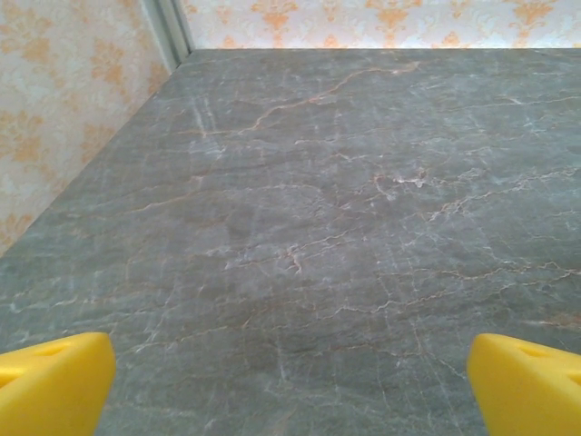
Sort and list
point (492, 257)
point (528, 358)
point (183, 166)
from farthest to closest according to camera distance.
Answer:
point (183, 166)
point (492, 257)
point (528, 358)

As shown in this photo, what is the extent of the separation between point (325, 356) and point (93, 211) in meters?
0.223

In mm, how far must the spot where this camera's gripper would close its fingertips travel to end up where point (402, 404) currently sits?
109

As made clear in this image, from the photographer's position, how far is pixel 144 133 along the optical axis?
360mm

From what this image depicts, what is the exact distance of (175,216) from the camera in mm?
276

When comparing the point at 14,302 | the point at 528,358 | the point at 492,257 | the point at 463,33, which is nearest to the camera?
the point at 528,358

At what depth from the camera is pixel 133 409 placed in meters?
0.186

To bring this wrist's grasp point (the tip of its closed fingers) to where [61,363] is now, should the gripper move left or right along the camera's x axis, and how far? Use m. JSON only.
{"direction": "left", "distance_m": 0.049}

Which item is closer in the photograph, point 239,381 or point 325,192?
point 239,381

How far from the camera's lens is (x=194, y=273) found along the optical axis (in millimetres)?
238

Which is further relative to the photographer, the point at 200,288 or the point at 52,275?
the point at 52,275

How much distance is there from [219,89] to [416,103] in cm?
21.1

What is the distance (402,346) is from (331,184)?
0.426 feet

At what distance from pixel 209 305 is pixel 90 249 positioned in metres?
0.113

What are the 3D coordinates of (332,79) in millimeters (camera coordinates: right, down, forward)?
(49, -148, 378)

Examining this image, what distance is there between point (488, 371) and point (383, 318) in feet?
0.378

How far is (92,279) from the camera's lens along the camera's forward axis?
0.809 feet

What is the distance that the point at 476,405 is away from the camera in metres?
0.166

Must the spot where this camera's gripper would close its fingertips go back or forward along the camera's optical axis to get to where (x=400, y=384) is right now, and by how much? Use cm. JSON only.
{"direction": "forward", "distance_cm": 8.3}

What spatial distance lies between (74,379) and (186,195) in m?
0.220

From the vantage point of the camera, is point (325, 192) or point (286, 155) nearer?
point (325, 192)

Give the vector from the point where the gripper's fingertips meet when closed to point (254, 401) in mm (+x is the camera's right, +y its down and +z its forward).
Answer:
(-17, 58, 87)

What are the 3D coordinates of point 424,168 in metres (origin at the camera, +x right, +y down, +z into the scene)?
(0.106, -0.039, 0.272)

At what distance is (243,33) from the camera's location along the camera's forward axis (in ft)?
1.563

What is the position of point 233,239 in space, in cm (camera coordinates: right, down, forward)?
(-3.7, 1.4, 25.2)

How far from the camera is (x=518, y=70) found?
343 millimetres

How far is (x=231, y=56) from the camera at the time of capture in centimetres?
45.0
